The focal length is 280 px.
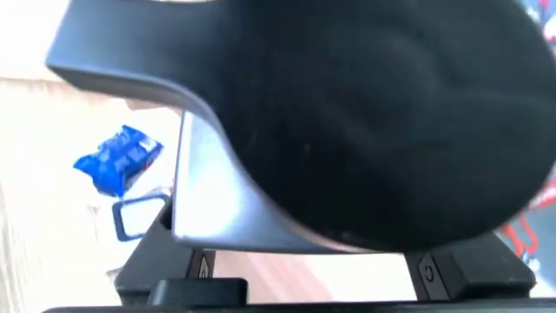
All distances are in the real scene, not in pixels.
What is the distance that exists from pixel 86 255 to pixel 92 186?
12.0 centimetres

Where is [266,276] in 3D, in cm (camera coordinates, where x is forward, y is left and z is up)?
(52.2, 2.0, -22.0)

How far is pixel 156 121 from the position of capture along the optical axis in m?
0.68

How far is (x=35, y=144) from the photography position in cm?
54.6

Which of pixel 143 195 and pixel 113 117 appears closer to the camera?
pixel 143 195

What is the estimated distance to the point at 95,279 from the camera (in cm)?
40.5

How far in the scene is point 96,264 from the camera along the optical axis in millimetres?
422

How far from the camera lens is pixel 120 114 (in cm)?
66.3

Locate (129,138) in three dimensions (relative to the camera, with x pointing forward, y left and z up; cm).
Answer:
(56.9, 29.8, 3.6)

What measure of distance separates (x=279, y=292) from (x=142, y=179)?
0.32 metres

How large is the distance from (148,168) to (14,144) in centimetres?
25.0

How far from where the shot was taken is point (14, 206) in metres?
0.44

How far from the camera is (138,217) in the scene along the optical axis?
44.0cm

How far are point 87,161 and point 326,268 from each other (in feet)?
1.56

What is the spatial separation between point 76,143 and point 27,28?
0.36 meters

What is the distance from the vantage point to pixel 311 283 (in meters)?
0.55

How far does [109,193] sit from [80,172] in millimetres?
66

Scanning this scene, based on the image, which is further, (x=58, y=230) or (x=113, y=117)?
(x=113, y=117)

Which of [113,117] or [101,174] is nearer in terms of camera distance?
[101,174]

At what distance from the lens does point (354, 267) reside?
0.50m

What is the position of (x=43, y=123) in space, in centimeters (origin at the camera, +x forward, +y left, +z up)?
(59.9, 49.7, 7.2)
